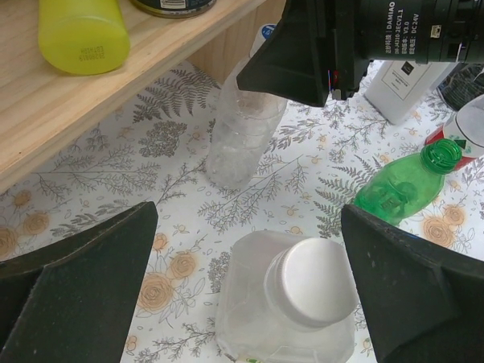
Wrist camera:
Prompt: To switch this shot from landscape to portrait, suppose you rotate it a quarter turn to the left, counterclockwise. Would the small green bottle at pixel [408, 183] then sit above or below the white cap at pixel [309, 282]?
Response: Above.

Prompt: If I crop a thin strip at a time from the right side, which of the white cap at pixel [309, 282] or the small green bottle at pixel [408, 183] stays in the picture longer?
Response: The white cap.

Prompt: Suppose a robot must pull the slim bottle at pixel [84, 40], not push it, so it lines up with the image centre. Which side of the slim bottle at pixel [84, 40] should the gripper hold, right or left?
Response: Right.

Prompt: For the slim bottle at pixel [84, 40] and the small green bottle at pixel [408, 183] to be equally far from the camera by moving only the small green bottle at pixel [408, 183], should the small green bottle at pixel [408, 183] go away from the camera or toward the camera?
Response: Toward the camera.

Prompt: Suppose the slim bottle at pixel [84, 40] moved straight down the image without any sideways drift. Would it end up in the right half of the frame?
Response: No.

